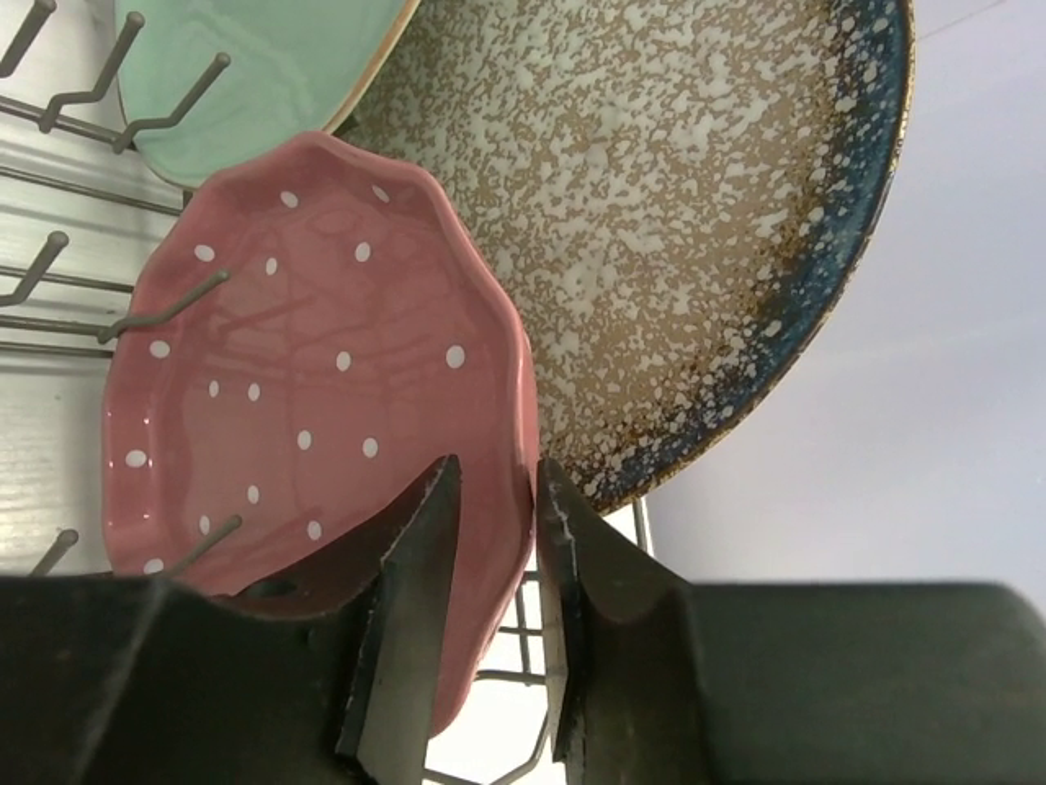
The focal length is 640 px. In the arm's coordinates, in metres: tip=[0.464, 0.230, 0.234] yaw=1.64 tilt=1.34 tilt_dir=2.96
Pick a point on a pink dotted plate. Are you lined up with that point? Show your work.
Pink dotted plate: at (357, 352)
Going straight down, the gripper lands at: (496, 473)
Offset right in the picture ≈ -0.010 m
Offset up in the picture ≈ 0.043 m
Picture right, in the arm's axes = (cos(yaw), sin(yaw)) = (cos(1.64), sin(1.64)) = (-0.069, 0.998)
Picture up, in the arm's axes = (-sin(yaw), cos(yaw)) = (-0.998, -0.069)
Move = offset right × picture right + offset up × picture up = -0.010 × (-0.069, 0.998) + 0.043 × (-0.998, -0.069) = (-0.042, -0.013) m
Target = tip + move = (0.464, 0.230) + (-0.042, -0.013) = (0.422, 0.217) m
Length of the move = √((-0.042)² + (-0.013)²) = 0.044 m
Lined up (within 0.02 m)? 0.044 ≥ 0.02, so no
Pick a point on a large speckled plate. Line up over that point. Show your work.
Large speckled plate: at (666, 170)
Going straight down, the gripper lands at: (496, 473)
Offset right in the picture ≈ 0.050 m
Offset up in the picture ≈ 0.105 m
Picture right, in the arm's axes = (cos(yaw), sin(yaw)) = (cos(1.64), sin(1.64)) = (-0.069, 0.998)
Picture up, in the arm's axes = (-sin(yaw), cos(yaw)) = (-0.998, -0.069)
Move = offset right × picture right + offset up × picture up = 0.050 × (-0.069, 0.998) + 0.105 × (-0.998, -0.069) = (-0.108, 0.043) m
Target = tip + move = (0.464, 0.230) + (-0.108, 0.043) = (0.356, 0.273) m
Length of the move = √((-0.108)² + 0.043²) = 0.116 m
Lined up before the move (within 0.02 m)? 0.116 ≥ 0.02, so no
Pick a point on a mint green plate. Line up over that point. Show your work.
Mint green plate: at (306, 56)
Going straight down, the gripper lands at: (496, 473)
Offset right in the picture ≈ -0.035 m
Offset up in the picture ≈ 0.150 m
Picture right, in the arm's axes = (cos(yaw), sin(yaw)) = (cos(1.64), sin(1.64)) = (-0.069, 0.998)
Picture up, in the arm's axes = (-sin(yaw), cos(yaw)) = (-0.998, -0.069)
Move = offset right × picture right + offset up × picture up = -0.035 × (-0.069, 0.998) + 0.150 × (-0.998, -0.069) = (-0.147, -0.045) m
Target = tip + move = (0.464, 0.230) + (-0.147, -0.045) = (0.317, 0.185) m
Length of the move = √((-0.147)² + (-0.045)²) = 0.154 m
Lined up before the move (within 0.02 m)? 0.154 ≥ 0.02, so no
